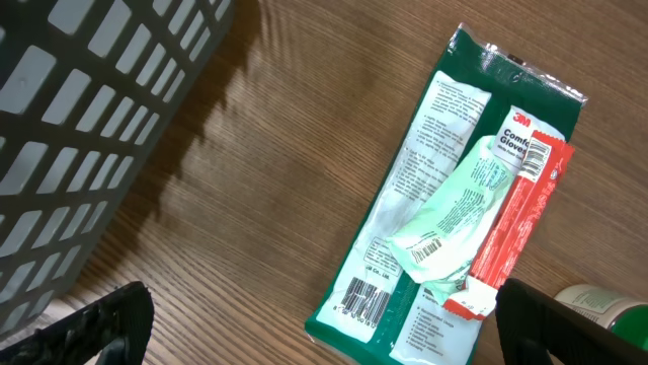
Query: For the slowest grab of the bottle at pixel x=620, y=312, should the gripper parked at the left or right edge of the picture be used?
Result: Left
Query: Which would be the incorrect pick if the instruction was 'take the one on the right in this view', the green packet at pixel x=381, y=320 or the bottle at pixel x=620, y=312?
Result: The green packet
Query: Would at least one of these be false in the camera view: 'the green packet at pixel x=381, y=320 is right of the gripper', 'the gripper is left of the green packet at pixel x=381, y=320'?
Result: No
